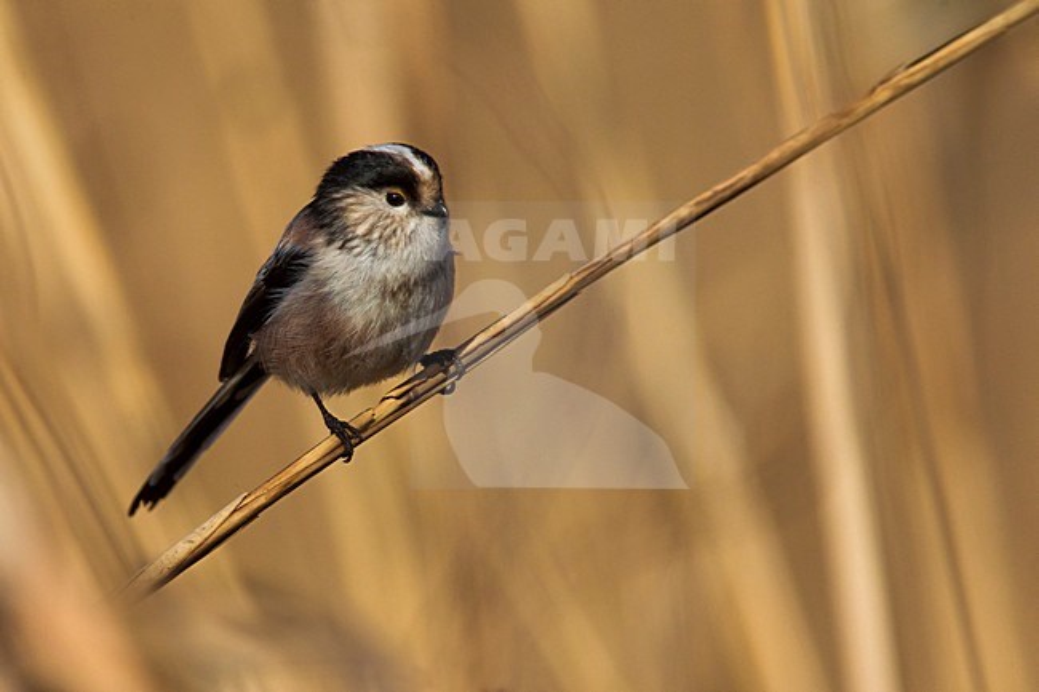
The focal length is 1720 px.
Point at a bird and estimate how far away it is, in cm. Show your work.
Pixel: (334, 299)
Edges: (133, 513), (440, 174)
Size in the image = sqrt((440 - 133)**2 + (513 - 174)**2) = 457 px
Real size ~ 11.5 cm
Distance from the camera = focal length * real size / size in the image = 1720 * 11.5 / 457 = 43.3 cm
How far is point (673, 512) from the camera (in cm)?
42.3
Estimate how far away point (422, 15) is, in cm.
41.6
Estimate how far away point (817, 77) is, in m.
0.410
